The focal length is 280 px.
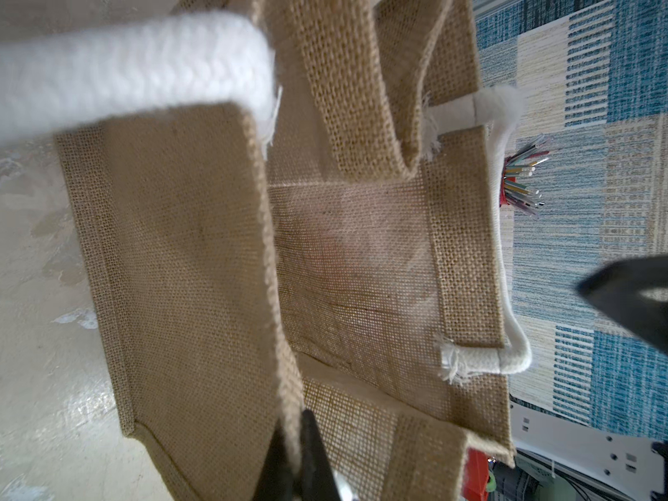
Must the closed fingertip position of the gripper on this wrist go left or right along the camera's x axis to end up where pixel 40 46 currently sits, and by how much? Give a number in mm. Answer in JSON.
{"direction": "left", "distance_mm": 38}

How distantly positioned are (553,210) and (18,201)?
892 millimetres

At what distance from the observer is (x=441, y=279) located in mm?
176

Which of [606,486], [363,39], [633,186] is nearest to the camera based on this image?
[363,39]

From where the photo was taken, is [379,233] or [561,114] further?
[561,114]

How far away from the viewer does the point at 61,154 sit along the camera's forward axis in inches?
6.77

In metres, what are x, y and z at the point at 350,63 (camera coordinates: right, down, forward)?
(0.004, -0.047, 0.075)

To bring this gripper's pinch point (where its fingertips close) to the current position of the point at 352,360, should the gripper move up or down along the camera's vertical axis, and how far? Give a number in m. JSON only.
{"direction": "down", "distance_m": 0.031}

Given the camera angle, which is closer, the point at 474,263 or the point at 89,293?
the point at 474,263

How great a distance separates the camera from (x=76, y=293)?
0.20 meters

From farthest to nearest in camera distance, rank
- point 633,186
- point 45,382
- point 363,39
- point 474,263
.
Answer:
1. point 633,186
2. point 45,382
3. point 474,263
4. point 363,39

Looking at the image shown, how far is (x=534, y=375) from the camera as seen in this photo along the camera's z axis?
2.599 ft

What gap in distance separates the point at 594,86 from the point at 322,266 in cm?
74.7

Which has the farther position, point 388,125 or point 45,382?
point 45,382

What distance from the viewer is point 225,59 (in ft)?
0.17

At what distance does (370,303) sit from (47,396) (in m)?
0.25

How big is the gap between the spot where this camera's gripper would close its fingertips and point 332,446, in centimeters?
9.3

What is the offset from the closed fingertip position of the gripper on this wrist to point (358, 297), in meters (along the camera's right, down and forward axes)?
(0.027, -0.017, 0.115)

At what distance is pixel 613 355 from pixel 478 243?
76.4 cm

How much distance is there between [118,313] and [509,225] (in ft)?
2.75

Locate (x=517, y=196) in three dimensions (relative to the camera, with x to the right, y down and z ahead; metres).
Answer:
(0.432, -0.120, 0.714)

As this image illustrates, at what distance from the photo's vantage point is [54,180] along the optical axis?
17.9cm

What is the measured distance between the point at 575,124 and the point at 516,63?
0.618ft

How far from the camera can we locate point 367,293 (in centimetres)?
20.5

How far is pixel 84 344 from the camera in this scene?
20.3 cm

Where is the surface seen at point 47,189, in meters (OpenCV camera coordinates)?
(-0.206, -0.041, 0.178)

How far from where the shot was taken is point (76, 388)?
0.20 m
